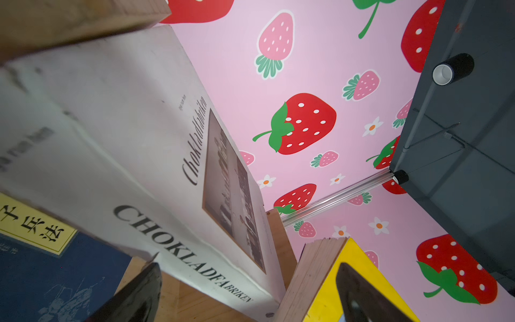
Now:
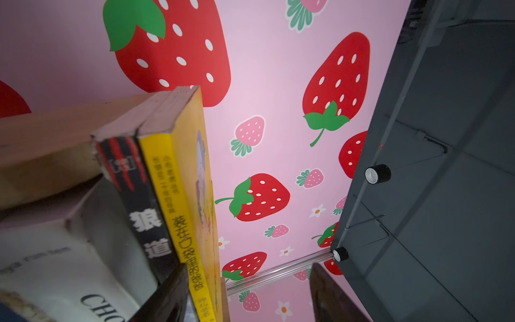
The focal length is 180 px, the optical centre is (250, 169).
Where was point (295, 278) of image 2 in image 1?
[349, 204]
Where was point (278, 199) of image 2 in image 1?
[323, 121]
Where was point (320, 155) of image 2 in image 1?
[374, 48]
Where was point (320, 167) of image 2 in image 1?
[374, 67]
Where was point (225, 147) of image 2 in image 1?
[251, 70]
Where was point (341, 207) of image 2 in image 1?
[404, 116]
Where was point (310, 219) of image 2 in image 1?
[363, 139]
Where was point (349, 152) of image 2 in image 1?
[418, 31]
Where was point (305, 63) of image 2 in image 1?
out of view
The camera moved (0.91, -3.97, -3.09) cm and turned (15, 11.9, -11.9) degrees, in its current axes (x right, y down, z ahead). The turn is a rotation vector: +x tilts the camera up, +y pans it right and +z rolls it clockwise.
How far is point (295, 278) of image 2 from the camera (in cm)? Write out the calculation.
Same point in image 1: (349, 204)
Lens distortion: small, but non-square pixels can throw off triangulation
Estimated depth ~ 76.4 cm
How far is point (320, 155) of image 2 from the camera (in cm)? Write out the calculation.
Same point in image 1: (374, 48)
Lens distortion: small, but non-square pixels can throw off triangulation
Estimated depth ~ 49.1 cm
